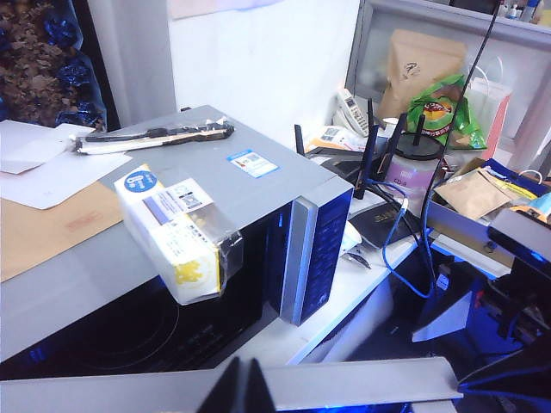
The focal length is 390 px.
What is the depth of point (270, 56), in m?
0.890
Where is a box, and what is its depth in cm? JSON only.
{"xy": [194, 247], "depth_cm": 31.8}
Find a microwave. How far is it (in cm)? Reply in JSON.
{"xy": [287, 210], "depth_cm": 48.7}
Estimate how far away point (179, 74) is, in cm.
73.4
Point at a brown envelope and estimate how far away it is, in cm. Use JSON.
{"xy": [35, 234], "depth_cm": 39.4}
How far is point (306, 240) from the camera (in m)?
0.509
